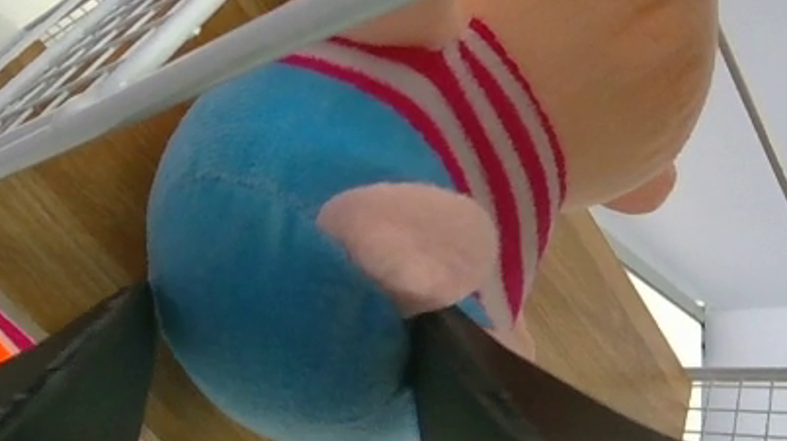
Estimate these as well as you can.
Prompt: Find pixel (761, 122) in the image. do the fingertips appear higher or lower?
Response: In the image, the fingertips appear lower than pixel (761, 122).

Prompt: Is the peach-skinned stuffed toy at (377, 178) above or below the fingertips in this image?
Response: The peach-skinned stuffed toy at (377, 178) appears above the fingertips in the image.

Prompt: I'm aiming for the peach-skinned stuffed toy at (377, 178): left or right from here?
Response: For the peach-skinned stuffed toy at (377, 178), it's right.

